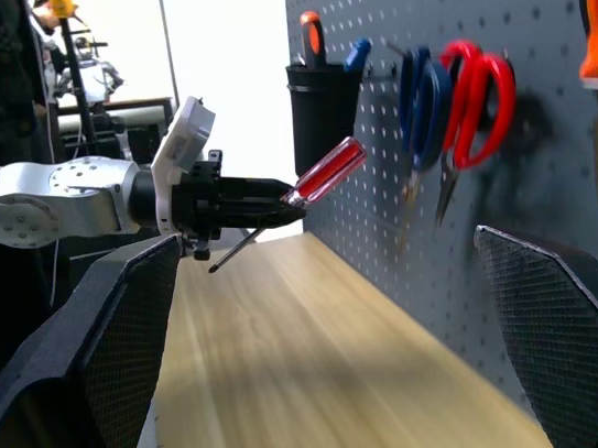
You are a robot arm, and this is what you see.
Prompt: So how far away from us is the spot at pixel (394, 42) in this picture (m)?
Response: 0.422 m or so.

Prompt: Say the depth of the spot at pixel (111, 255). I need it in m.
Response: Close to 0.080 m.

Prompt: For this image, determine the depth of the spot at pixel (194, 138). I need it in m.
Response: It's about 0.320 m away.

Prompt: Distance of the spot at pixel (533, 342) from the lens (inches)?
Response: I'd say 3.3 in.

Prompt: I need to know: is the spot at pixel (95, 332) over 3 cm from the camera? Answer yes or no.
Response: yes

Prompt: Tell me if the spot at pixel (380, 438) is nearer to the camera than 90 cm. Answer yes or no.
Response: yes

